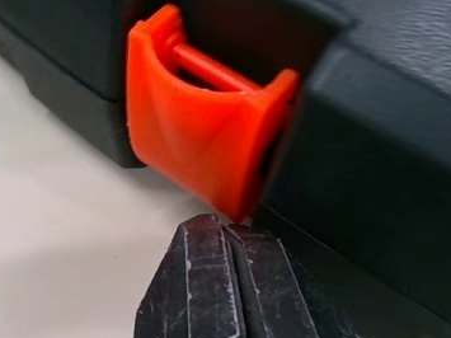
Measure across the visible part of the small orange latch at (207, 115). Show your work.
True size ≈ 2.9 cm
Edges: (126, 71), (269, 149)
Size in the image = √((269 - 126)² + (149 - 71)²) = 163 px
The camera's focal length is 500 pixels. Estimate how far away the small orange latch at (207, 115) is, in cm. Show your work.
Distance from the camera = focal length · true size / size in the image = 500 · 2.9 / 163 = 8.9 cm
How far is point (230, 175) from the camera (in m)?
0.086
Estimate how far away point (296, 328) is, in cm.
6.3
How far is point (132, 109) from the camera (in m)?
0.092
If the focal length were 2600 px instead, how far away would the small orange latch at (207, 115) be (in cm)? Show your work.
Distance from the camera = focal length · true size / size in the image = 2600 · 2.9 / 163 = 46.3 cm
